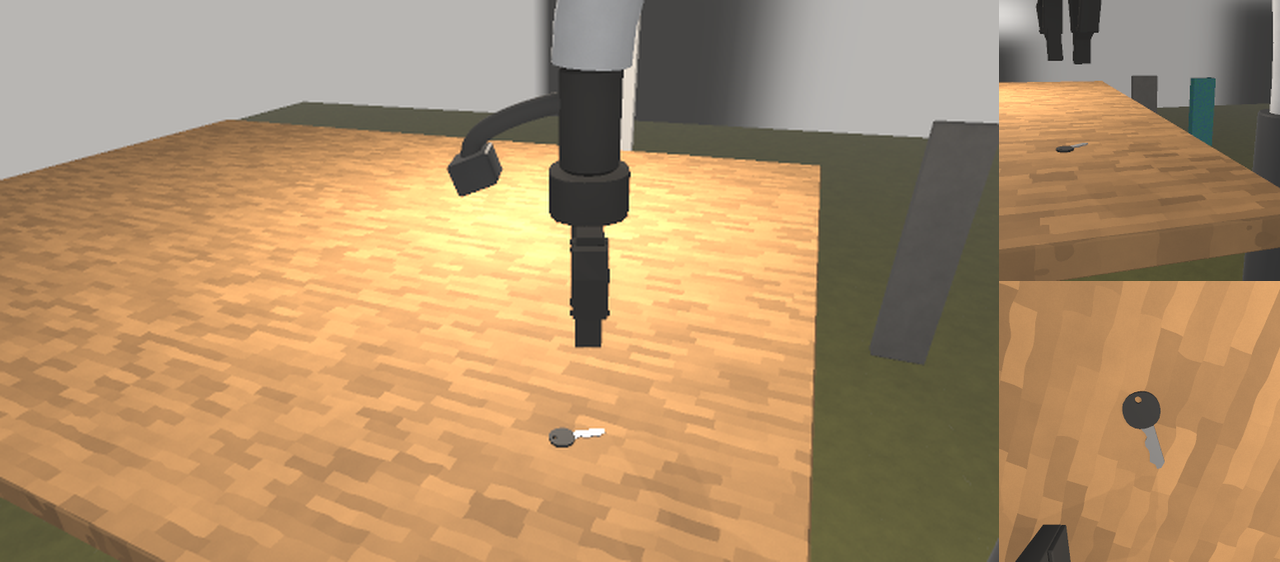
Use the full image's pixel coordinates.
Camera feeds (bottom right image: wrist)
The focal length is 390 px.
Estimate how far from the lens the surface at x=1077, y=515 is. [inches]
9.7 inches
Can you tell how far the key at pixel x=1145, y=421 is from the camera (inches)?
8.7 inches
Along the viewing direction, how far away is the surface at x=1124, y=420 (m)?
0.225 metres
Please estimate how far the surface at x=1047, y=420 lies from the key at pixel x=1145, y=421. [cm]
5.7 centimetres
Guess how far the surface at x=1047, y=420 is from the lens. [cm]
22.9 centimetres
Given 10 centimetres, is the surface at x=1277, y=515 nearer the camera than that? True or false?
False
